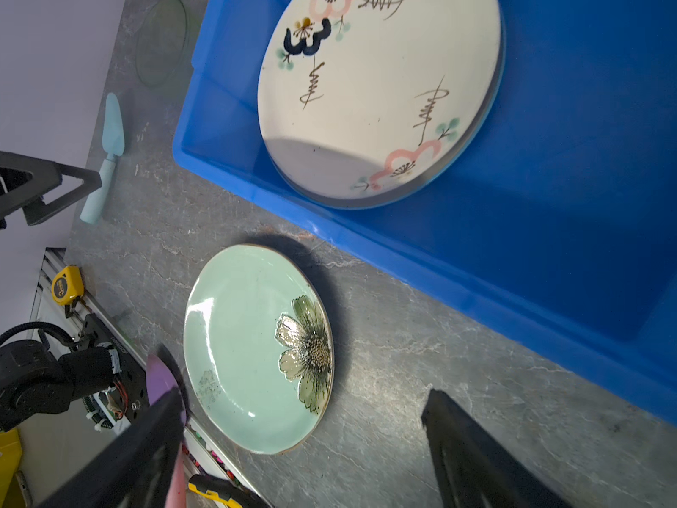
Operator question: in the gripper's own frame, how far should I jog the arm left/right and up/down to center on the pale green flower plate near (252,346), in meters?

left by 0.052 / down by 0.146

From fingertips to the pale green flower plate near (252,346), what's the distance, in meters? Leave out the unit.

0.230

